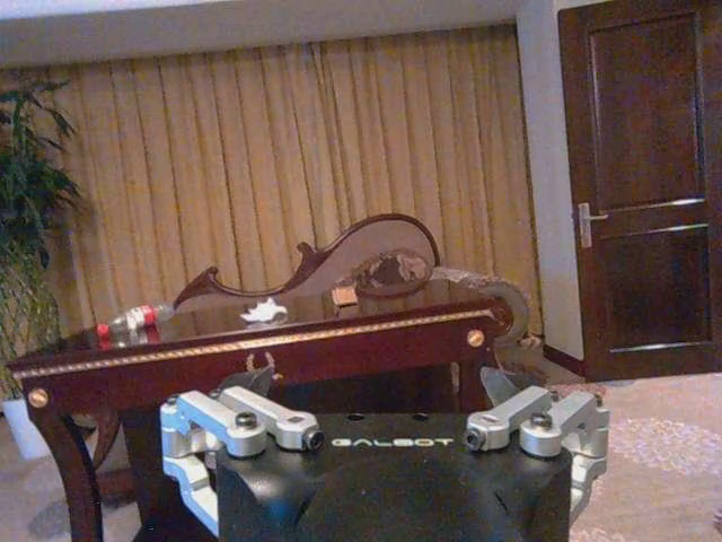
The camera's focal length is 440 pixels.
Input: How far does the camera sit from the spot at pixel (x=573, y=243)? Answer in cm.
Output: 247.9 cm
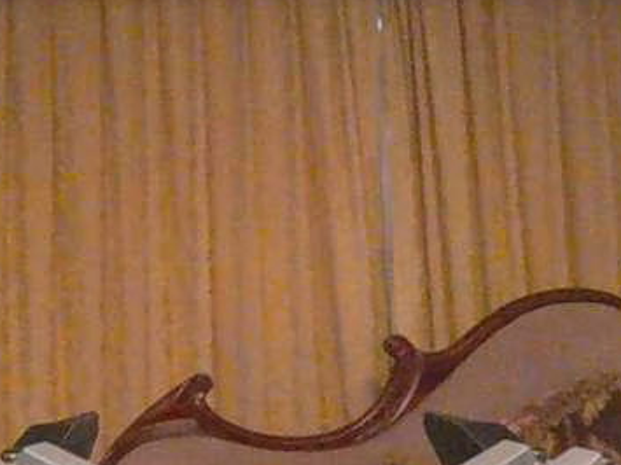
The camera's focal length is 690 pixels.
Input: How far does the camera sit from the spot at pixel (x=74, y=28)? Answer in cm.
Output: 235.8 cm
